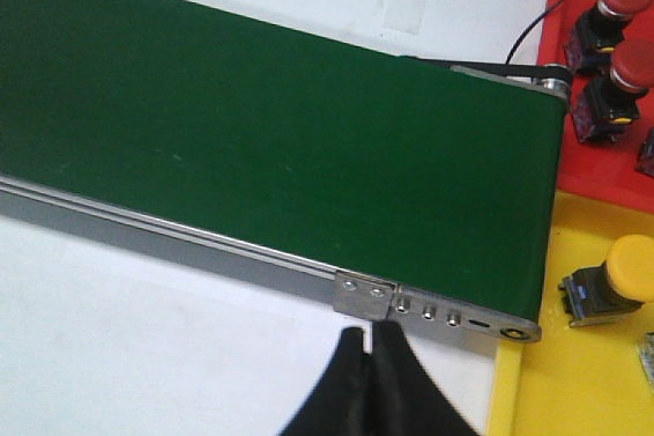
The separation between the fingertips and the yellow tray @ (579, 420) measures 11 in.
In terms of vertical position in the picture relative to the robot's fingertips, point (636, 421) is further down.
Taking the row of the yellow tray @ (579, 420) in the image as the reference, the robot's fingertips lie above it.
